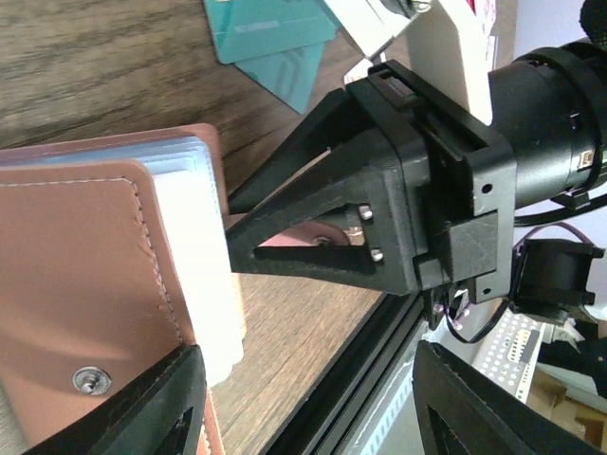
L/R offset from the gripper to the blue VIP card at <249, 28> ... Left: 1.0 inches
the blue VIP card at <249, 28> camera distance ... 6.5 inches
Image up/down needed from the tool axis for the blue VIP card at <249, 28> ... Up
